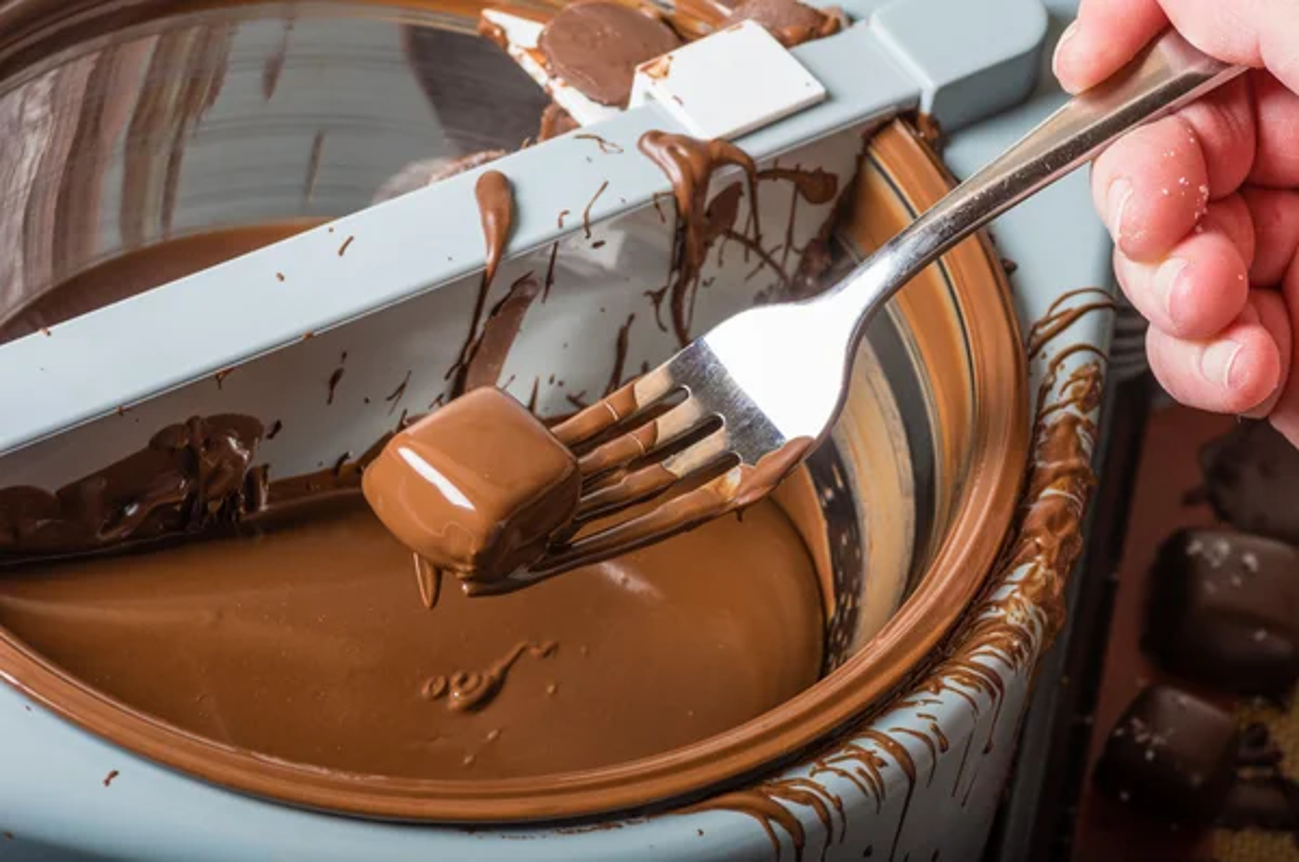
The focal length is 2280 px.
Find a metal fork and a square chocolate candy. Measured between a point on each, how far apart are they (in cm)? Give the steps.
Metal fork: pixel (815, 338), depth ≈ 36.2 cm
Square chocolate candy: pixel (475, 486), depth ≈ 33.9 cm
Difference across the image ≈ 5.7 cm
Depth difference = 36.2 - 33.9 = 2.3 cm
Distance = sqrt(difference across the image^2 + depth difference^2) = sqrt(5.7^2 + 2.3^2) = 6.1 cm
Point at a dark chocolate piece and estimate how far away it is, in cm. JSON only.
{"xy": [1170, 756], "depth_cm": 45.7}
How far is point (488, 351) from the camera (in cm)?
40.5
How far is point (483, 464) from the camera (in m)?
0.341
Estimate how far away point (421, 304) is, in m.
0.382
